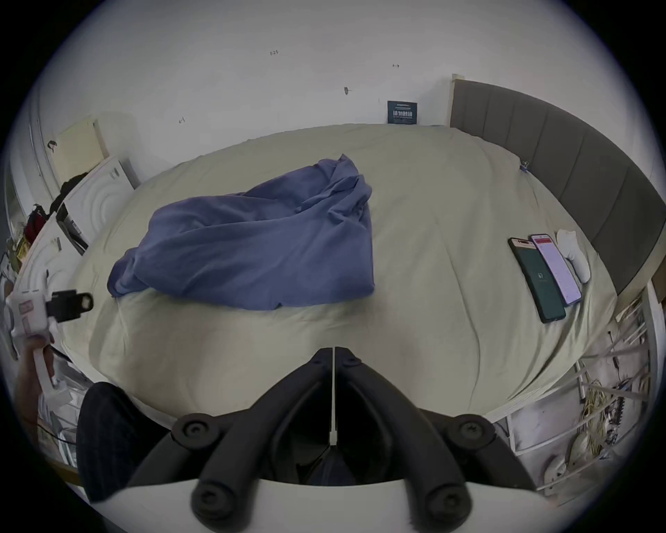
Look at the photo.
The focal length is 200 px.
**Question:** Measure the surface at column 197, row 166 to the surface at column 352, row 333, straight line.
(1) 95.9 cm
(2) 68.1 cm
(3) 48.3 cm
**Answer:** (1) 95.9 cm

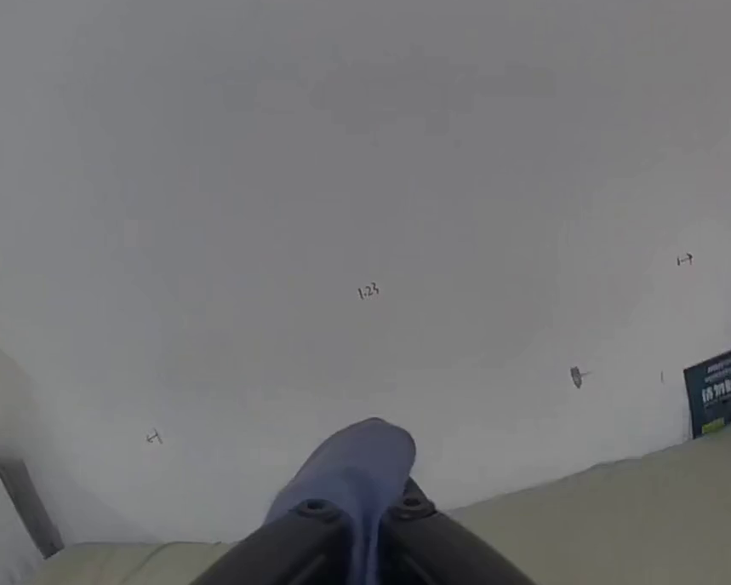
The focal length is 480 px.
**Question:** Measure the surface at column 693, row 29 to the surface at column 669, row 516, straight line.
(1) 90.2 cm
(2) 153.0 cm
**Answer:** (1) 90.2 cm

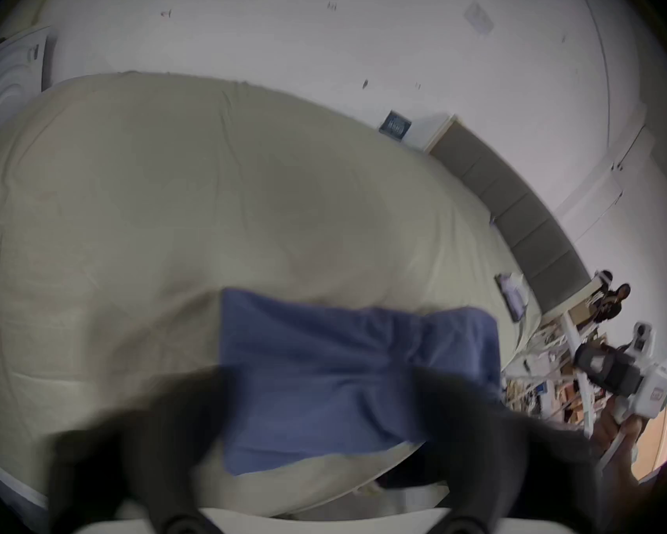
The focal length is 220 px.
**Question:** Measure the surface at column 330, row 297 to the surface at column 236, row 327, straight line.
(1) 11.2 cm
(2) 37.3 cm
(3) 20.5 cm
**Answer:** (1) 11.2 cm

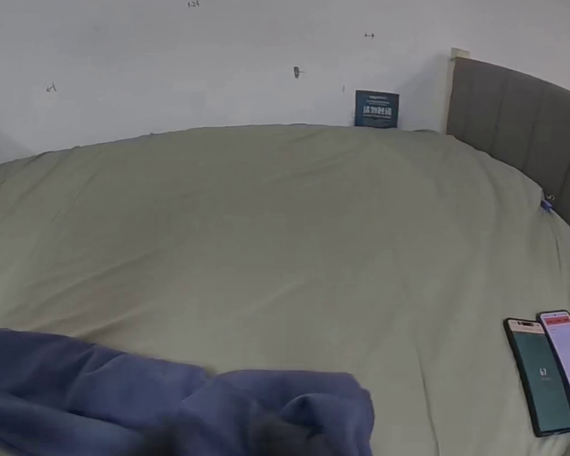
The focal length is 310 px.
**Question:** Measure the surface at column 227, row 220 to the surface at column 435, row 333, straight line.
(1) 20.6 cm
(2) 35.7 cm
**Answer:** (2) 35.7 cm

